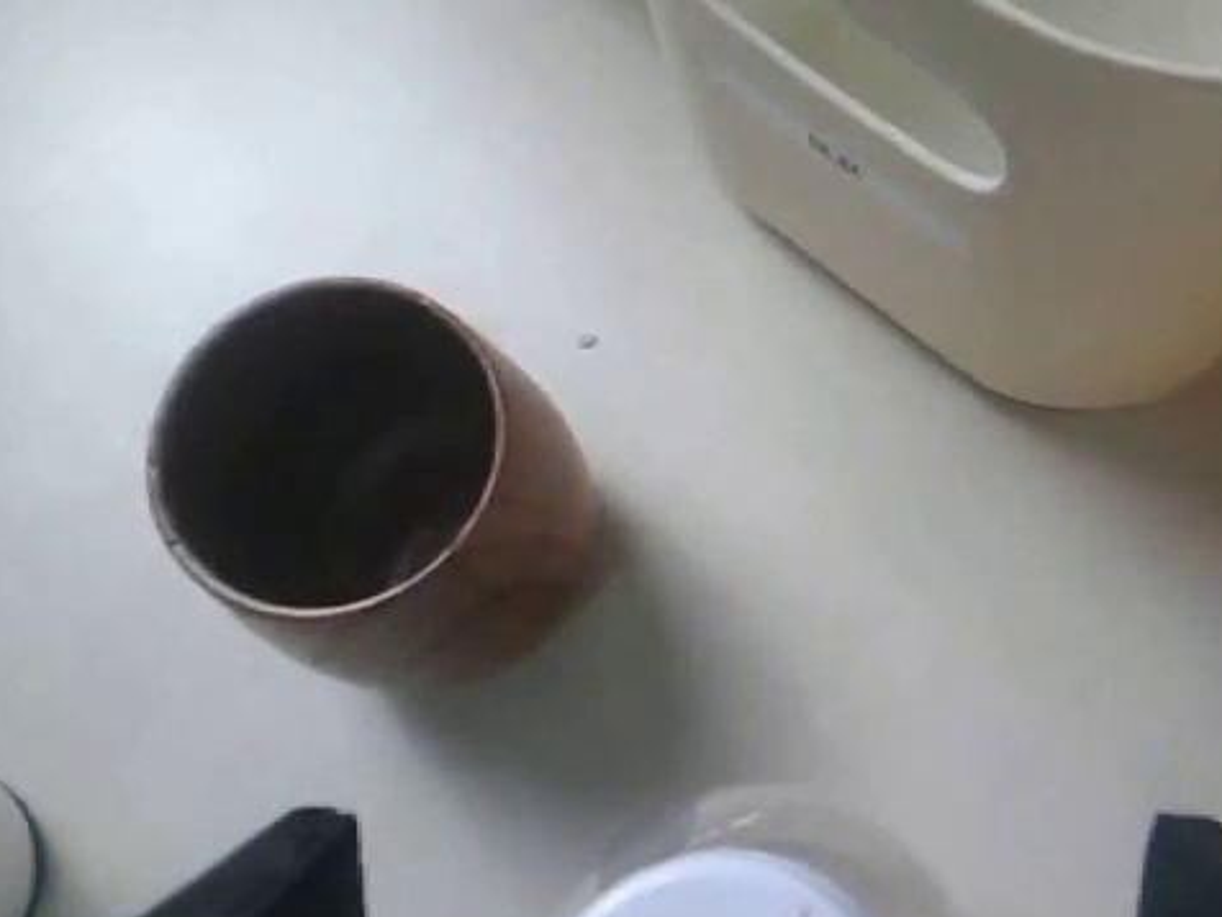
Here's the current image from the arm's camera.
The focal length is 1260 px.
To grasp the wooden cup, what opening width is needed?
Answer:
It's about 9 centimetres across.
